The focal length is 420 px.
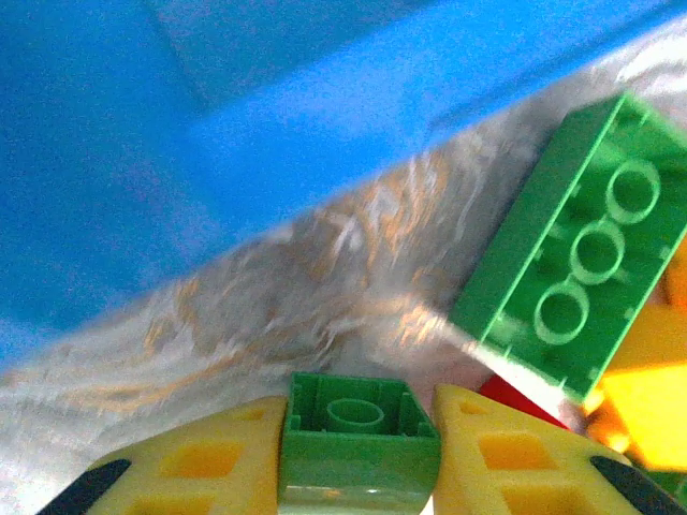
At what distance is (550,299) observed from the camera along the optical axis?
101 millimetres

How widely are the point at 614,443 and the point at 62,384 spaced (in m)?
0.143

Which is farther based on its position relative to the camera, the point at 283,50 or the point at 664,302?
the point at 664,302

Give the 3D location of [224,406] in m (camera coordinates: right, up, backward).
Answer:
(-0.032, -0.038, -0.108)

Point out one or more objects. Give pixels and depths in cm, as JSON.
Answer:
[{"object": "small green brick", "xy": [360, 472], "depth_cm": 7.8}]

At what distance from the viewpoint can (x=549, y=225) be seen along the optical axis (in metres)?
0.090

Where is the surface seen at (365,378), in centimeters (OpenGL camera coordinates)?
(0.4, -2.9, -10.2)

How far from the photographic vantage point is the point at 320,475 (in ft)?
0.256

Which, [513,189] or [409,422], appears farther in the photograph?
[513,189]

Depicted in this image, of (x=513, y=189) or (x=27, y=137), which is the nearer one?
(x=27, y=137)

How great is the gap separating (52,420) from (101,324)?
27mm

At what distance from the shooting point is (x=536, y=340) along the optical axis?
0.326 feet

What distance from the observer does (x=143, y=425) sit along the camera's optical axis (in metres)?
0.105

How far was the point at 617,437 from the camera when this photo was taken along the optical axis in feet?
0.365

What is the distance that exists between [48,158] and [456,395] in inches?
3.87

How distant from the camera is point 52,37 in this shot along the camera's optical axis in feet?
0.290

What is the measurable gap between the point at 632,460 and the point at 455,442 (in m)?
0.077

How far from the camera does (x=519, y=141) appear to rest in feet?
0.366
